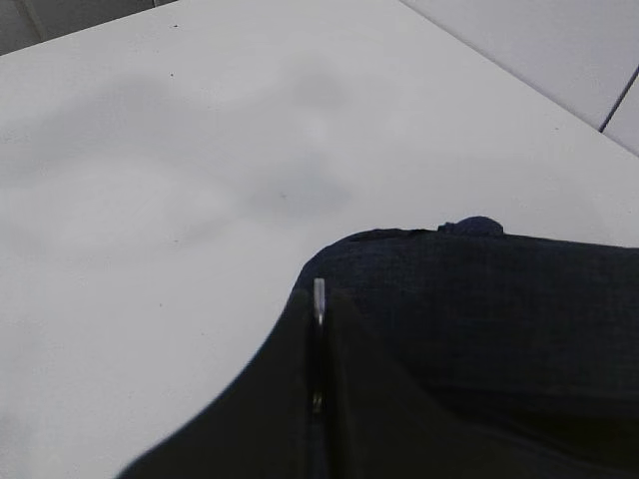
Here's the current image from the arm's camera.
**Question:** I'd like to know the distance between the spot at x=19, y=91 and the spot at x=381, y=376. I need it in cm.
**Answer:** about 63.1 cm

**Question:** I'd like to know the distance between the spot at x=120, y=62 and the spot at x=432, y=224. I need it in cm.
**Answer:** about 43.1 cm

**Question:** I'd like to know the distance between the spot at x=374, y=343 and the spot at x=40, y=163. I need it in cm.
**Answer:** about 50.2 cm

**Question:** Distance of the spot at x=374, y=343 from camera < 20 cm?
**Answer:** yes

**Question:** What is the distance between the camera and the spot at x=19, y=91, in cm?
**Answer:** about 56.9 cm

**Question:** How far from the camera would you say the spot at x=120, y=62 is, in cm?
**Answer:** about 60.6 cm

